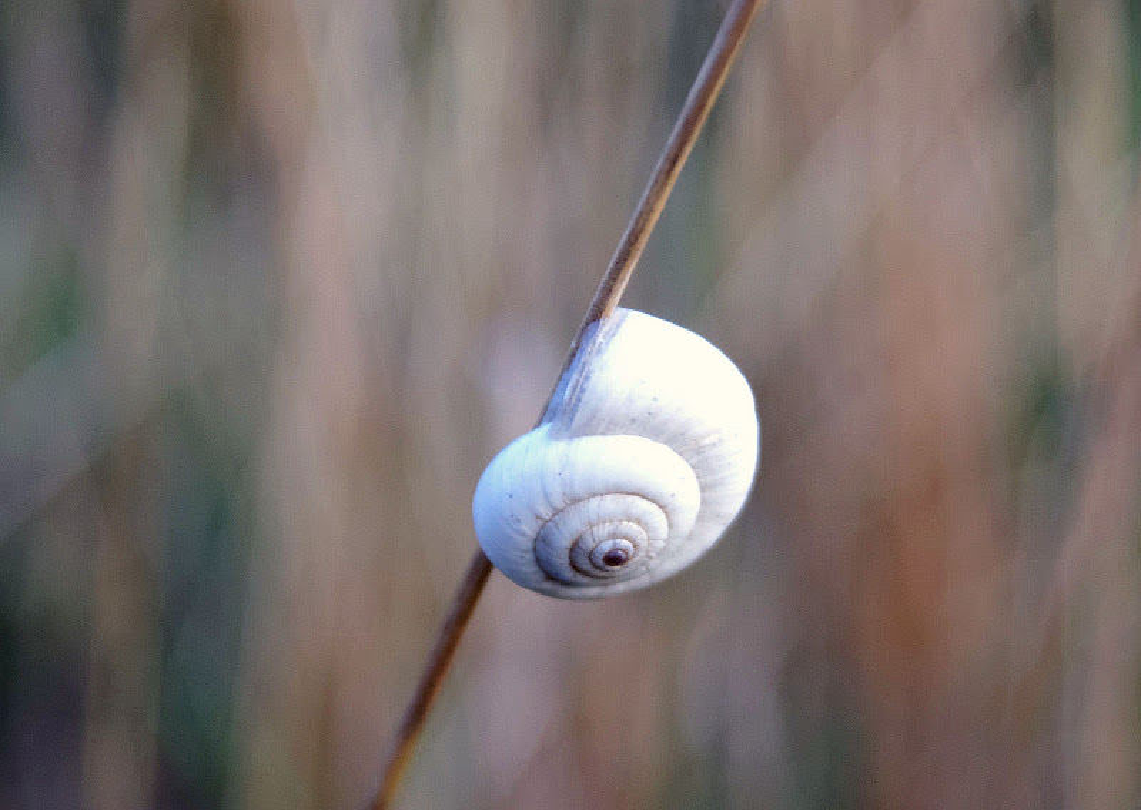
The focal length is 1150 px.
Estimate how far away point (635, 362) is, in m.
0.056
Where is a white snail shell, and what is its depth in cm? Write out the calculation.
Position in the image: (623, 464)
Opposite edges: (515, 581), (723, 355)
Apparent size = √((723 − 515)² + (581 − 355)²) = 307 px
Real size ≈ 1.5 cm
Distance from the camera = focal length × real size / apparent size = 1150 × 1.5 / 307 = 5.6 cm
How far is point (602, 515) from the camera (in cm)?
5.7
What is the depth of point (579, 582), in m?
0.057
